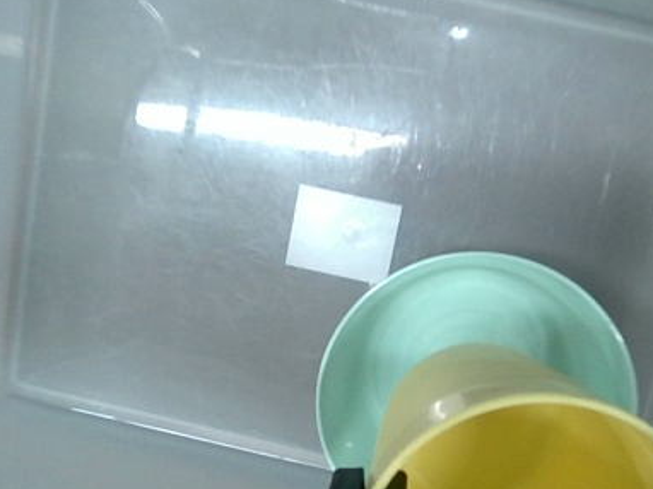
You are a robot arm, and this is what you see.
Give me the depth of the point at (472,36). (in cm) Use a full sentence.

The camera sees the point at (472,36) at a depth of 27.3 centimeters.

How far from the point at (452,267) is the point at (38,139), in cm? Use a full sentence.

The 3D distance between the point at (38,139) and the point at (452,267) comes to 19.4 centimeters.

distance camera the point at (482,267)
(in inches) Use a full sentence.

The point at (482,267) has a depth from the camera of 9.4 inches.

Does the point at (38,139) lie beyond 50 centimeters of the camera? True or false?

False

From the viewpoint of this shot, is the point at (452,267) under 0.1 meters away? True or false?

False

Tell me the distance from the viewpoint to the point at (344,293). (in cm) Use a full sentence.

The point at (344,293) sits 29.5 centimeters from the camera.

